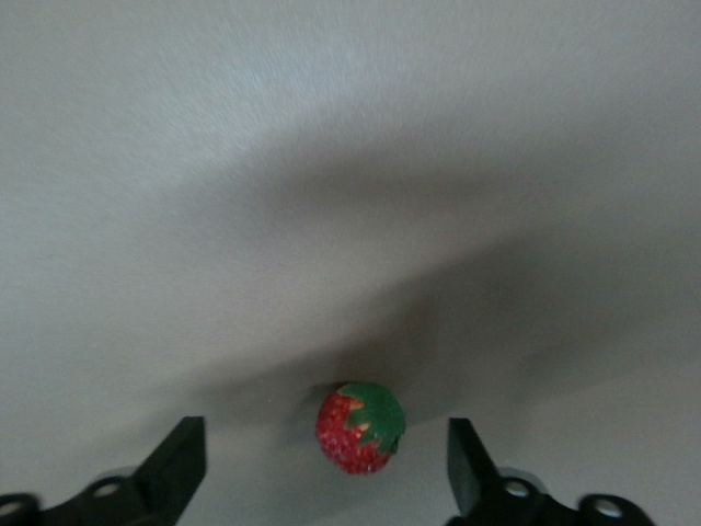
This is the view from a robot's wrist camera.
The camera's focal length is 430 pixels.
true width of the red strawberry	3cm
